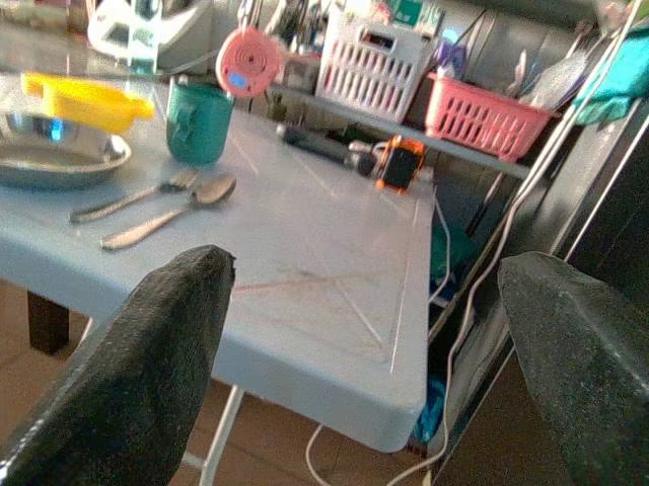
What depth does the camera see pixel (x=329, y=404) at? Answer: about 290 mm
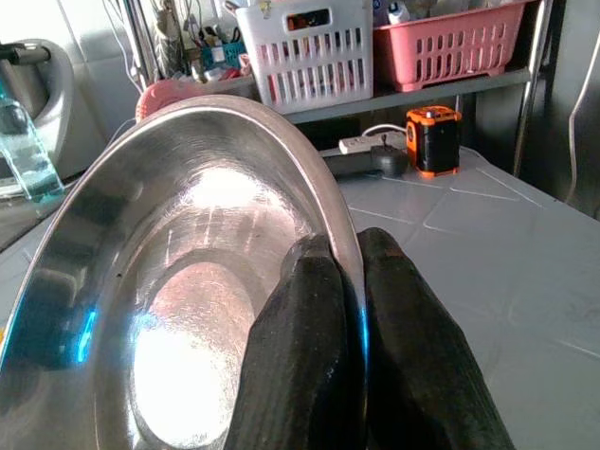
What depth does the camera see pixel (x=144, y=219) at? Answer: about 177 mm
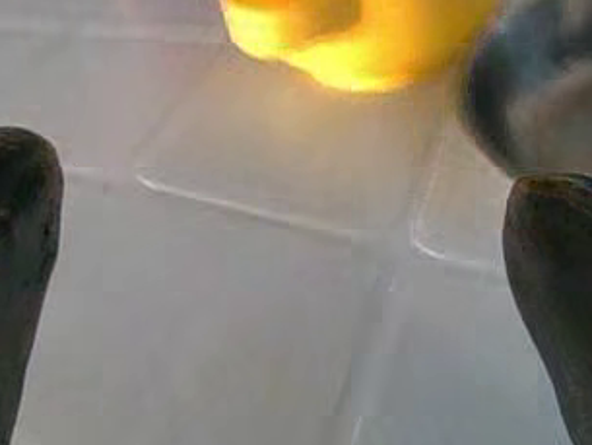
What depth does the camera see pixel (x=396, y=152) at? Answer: about 284 mm
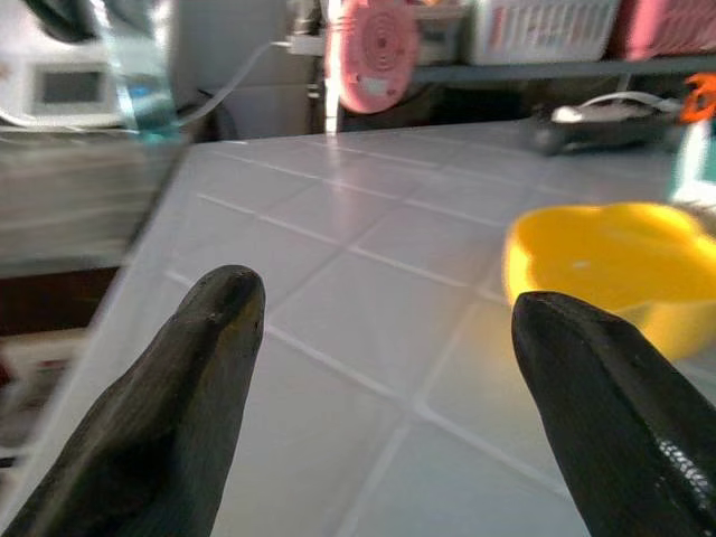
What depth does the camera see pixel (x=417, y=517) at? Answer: about 169 mm
